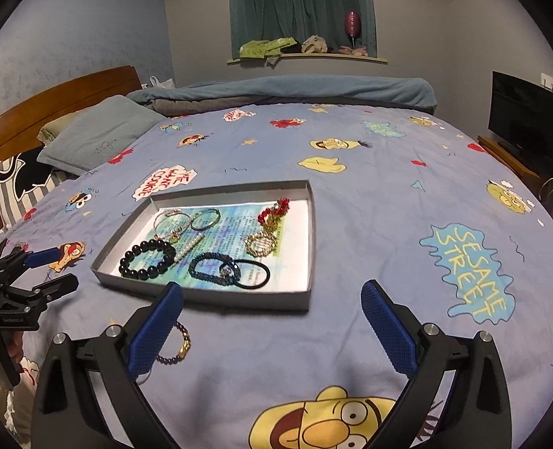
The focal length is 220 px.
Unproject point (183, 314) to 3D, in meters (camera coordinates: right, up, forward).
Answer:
(-0.097, -0.095, 0.205)

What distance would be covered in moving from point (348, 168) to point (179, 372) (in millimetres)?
423

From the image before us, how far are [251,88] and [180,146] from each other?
597 mm

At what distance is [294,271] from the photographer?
0.235 m

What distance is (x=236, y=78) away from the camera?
192.0cm

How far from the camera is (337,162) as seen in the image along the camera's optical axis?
1.438 ft

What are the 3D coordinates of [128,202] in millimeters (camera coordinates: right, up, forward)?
(-328, 49, 415)

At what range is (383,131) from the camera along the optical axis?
602mm

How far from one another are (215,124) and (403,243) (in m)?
0.824

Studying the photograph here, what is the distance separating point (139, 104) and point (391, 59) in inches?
89.22

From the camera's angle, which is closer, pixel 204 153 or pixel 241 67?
pixel 204 153

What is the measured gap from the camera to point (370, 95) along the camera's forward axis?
90.9 centimetres

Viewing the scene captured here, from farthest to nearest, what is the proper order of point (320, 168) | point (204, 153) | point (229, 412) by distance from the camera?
1. point (204, 153)
2. point (320, 168)
3. point (229, 412)

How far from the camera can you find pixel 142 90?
3.613 feet

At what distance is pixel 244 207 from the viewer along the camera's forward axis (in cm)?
34.3

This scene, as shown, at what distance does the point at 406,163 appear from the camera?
41.8cm

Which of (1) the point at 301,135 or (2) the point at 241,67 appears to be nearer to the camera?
(1) the point at 301,135

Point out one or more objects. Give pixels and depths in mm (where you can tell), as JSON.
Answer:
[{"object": "shallow grey box", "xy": [207, 297], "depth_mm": 195}, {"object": "wooden headboard", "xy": [56, 97]}, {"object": "blue beaded bracelet", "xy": [197, 271]}, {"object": "black bead bracelet", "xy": [128, 264]}, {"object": "black hair tie", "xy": [262, 275]}, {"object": "purple bead bracelet", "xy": [184, 343]}]
